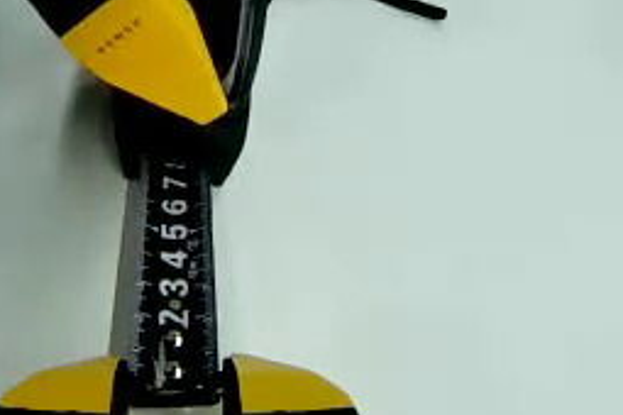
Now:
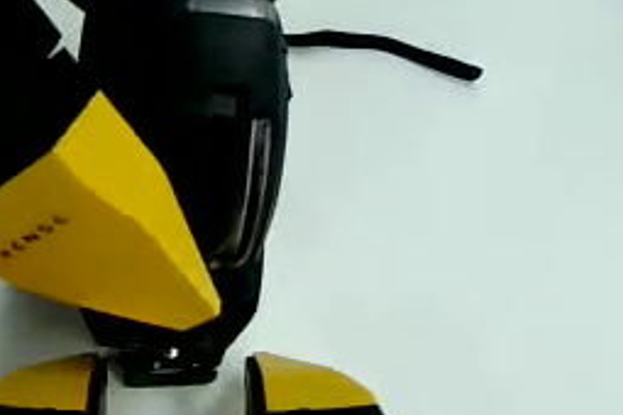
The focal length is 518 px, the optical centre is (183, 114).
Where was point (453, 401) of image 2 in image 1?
[410, 241]
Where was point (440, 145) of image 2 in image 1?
[407, 64]
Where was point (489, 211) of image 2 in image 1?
[446, 113]
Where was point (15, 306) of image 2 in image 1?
[63, 146]
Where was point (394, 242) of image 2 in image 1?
[362, 124]
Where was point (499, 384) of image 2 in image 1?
[452, 236]
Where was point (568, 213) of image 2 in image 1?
[520, 126]
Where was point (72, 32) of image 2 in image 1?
out of view
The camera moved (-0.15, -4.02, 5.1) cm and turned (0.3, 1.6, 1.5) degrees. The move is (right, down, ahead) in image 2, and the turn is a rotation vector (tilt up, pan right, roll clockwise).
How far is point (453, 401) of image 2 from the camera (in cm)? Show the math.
Same point in image 1: (410, 241)
Lens distortion: too large to triangulate
Estimated depth: about 12.0 cm
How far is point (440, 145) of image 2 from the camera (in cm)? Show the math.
Same point in image 1: (407, 64)
Lens distortion: too large to triangulate
Estimated depth: about 19.8 cm
